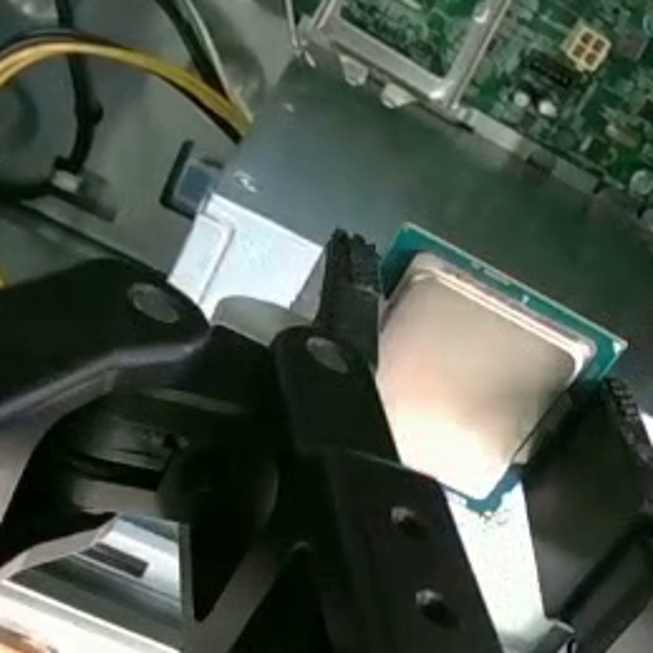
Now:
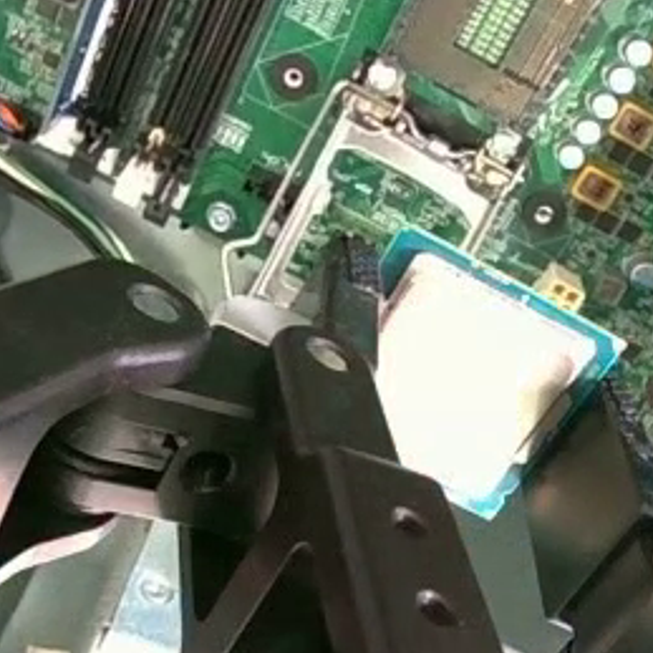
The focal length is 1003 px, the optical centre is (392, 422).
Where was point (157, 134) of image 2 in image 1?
out of view
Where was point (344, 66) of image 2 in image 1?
out of view
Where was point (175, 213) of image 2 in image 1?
out of view
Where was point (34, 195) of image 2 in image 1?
out of view
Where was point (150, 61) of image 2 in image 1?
out of view
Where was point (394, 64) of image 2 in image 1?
out of view
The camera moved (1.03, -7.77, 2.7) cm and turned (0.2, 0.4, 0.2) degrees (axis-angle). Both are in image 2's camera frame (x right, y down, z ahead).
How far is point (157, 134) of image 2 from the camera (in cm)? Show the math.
Same point in image 1: out of view, so can't triangulate
Depth by eye ≈ 25.7 cm
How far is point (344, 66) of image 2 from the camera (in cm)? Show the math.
Same point in image 1: out of view, so can't triangulate
Depth by eye ≈ 25.2 cm
